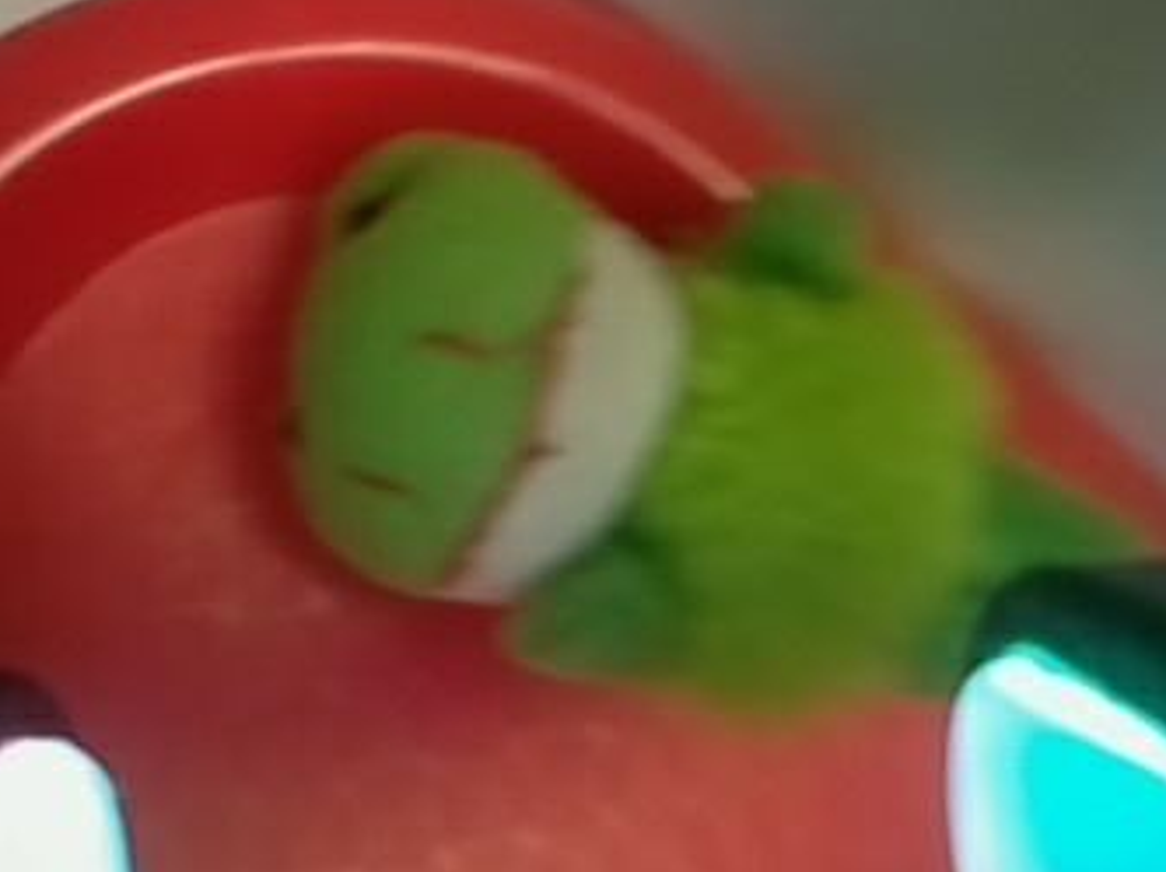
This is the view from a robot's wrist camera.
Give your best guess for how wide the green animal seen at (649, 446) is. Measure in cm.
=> Approximately 4.0 cm
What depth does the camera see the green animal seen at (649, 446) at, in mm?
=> Approximately 87 mm
